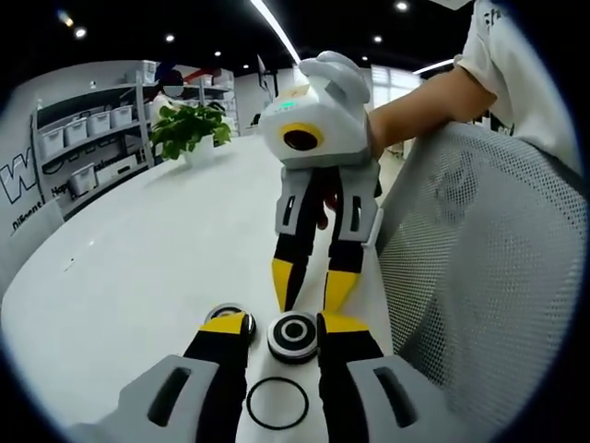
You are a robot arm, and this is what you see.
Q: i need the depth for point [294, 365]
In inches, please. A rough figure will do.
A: It's roughly 5 inches from the lens.
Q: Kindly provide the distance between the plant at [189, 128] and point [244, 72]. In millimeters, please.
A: approx 5563 millimeters
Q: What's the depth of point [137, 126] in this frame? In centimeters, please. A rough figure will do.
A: 162 centimeters.
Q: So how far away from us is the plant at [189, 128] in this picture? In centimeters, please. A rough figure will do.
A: 63 centimeters or so.
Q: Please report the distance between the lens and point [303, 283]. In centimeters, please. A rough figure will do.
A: Estimated at 19 centimeters.
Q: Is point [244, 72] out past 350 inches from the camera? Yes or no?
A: no
